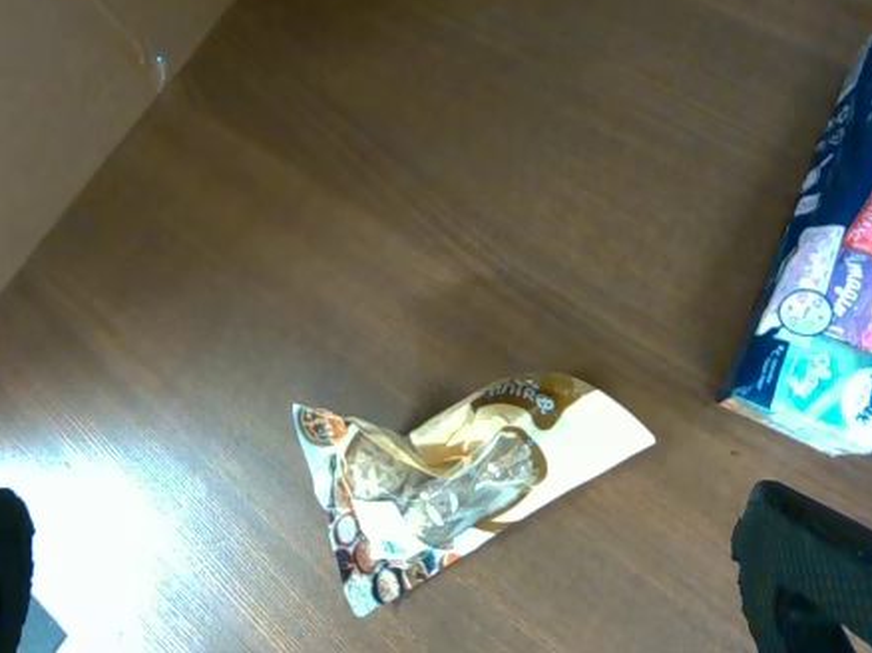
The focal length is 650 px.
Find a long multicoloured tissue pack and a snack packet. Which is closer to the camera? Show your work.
Long multicoloured tissue pack: at (817, 371), depth ~ 35.1 cm
Snack packet: at (423, 492), depth ~ 39.2 cm
Depths: 35.1 < 39.2
Closer: long multicoloured tissue pack
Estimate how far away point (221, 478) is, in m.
0.471
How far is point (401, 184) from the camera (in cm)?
50.8
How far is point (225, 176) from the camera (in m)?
0.548
